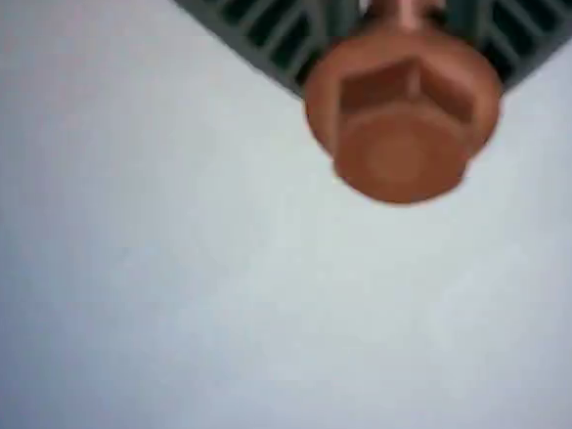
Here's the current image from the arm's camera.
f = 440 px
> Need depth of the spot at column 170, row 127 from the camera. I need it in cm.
about 19.9 cm
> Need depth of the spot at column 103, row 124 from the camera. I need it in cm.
about 19.8 cm
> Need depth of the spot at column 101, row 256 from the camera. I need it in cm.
about 22.6 cm
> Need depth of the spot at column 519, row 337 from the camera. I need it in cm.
about 24.9 cm
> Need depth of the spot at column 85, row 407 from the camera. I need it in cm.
about 26.7 cm
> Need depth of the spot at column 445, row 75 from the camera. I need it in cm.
about 6.7 cm
